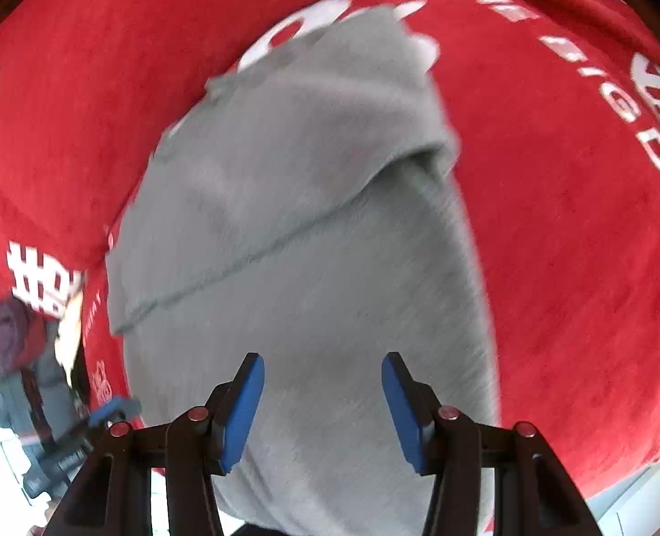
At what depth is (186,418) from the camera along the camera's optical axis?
0.067 metres

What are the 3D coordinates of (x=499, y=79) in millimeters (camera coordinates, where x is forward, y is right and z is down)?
(119, 104, -118)

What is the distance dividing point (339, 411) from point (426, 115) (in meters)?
0.181

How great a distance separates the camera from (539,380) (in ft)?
0.340

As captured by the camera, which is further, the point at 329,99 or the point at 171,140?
the point at 171,140

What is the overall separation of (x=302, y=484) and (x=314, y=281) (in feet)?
0.493

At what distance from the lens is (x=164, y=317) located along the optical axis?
0.870ft

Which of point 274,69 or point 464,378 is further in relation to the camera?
point 274,69

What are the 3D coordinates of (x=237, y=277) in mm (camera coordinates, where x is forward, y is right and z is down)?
(207, -71, 7)

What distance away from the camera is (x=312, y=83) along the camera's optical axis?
0.176m

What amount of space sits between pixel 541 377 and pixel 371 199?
13.4 centimetres

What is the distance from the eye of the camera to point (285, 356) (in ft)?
0.575

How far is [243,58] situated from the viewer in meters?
0.227

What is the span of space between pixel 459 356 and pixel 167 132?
0.391 m

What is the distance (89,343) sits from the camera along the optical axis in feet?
1.653

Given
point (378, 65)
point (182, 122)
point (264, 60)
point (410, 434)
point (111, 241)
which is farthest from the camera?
point (111, 241)

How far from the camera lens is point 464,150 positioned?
13.1 cm

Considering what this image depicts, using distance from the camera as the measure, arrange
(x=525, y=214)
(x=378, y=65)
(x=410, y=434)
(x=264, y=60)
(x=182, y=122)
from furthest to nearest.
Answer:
1. (x=182, y=122)
2. (x=264, y=60)
3. (x=378, y=65)
4. (x=525, y=214)
5. (x=410, y=434)

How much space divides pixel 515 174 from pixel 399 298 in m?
0.092

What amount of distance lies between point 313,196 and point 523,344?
148 millimetres

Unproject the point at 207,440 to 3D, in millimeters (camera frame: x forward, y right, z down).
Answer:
(63, -35, 48)

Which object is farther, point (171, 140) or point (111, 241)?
point (111, 241)

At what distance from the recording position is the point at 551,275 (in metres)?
0.106
